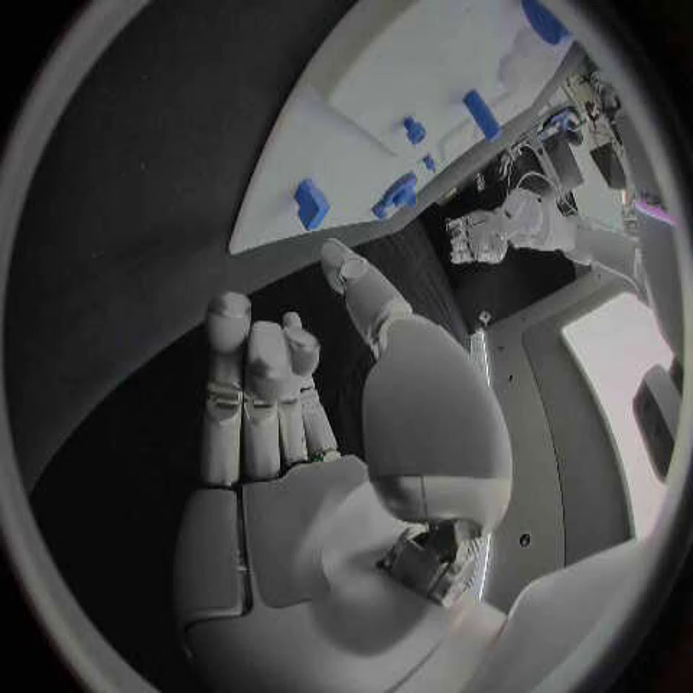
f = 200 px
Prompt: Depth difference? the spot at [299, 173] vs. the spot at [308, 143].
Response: Approximately 2.1 cm

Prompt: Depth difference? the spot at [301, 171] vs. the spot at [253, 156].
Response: Approximately 2.9 cm

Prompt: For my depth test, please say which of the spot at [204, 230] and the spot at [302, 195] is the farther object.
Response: The spot at [302, 195]

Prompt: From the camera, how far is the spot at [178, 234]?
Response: Approximately 8.6 cm

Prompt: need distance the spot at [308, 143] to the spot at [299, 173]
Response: Approximately 2.3 cm

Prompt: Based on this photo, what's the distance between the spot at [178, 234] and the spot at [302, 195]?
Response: Approximately 8.7 cm

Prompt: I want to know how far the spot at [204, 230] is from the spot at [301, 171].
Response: Approximately 7.4 cm

